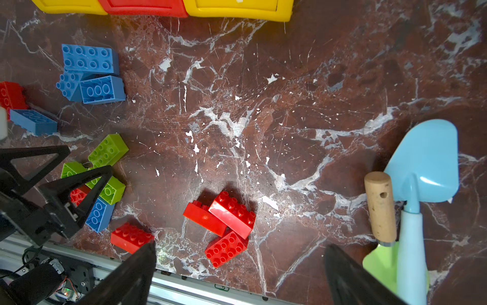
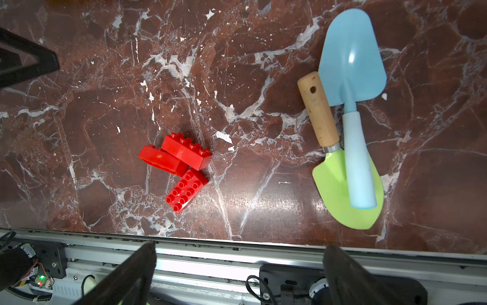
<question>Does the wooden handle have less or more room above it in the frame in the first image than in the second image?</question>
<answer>more</answer>
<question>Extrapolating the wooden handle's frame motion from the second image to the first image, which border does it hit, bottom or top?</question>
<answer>bottom</answer>
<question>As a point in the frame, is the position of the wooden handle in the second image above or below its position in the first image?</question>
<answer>above</answer>
